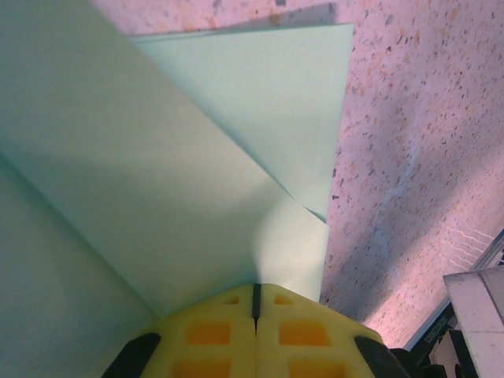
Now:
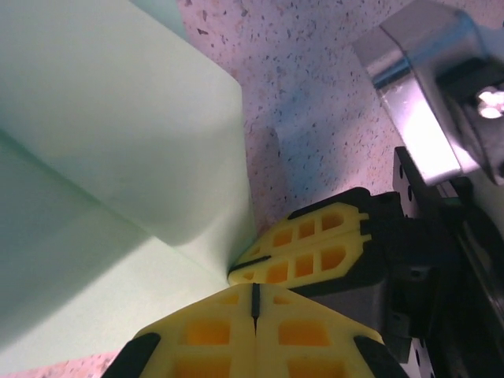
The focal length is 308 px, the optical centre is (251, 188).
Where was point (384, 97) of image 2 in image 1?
moved
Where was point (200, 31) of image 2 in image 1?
[333, 197]
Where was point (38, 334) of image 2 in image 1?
out of view
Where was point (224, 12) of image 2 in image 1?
[357, 176]
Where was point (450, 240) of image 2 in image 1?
out of view
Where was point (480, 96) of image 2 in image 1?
out of view
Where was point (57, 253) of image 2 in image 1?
out of view
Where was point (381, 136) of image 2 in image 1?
[436, 245]
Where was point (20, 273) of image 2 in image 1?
out of view
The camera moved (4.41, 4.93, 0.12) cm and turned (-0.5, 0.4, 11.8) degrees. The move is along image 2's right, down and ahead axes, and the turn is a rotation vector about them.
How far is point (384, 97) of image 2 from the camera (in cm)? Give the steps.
In image 1: it moved, so can't triangulate
Depth ~ 7.3 cm
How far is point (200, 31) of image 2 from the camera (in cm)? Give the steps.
In image 1: (333, 197)
Lens distortion: small
Corrected for the turn = (333, 197) rotated by (0.5, -0.4, -11.8) degrees = (331, 178)
Shift in y = 178 - 31 = 147 px
Pixels from centre = 178 - 188 = -10 px
Depth = (focal length * move down - pixels from centre * move ahead) / shift = (308 * 4.93 - (-10) * 0.12) / 147 = (1518.44 - (-1.2)) / 147 = 1519.64 / 147 = 10.3 cm
